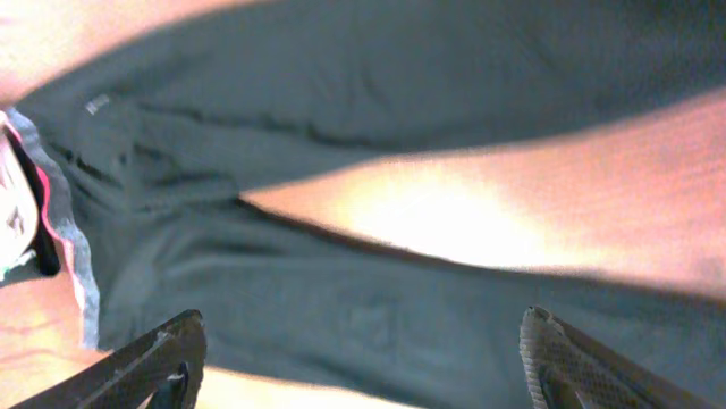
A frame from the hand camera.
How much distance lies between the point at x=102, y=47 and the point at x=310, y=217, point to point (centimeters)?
A string stretched from the point at x=102, y=47 to the point at x=310, y=217 would measure 31.4 centimeters.
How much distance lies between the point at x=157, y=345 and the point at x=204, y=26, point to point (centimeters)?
A string stretched from the point at x=157, y=345 to the point at x=204, y=26 would measure 34.9 centimeters.
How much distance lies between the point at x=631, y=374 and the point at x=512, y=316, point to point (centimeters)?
A string stretched from the point at x=631, y=374 to the point at x=512, y=316 would measure 23.5 centimeters.
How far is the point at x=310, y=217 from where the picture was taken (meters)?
The point at x=310, y=217 is at a depth of 0.337 meters.
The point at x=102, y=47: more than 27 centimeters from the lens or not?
yes
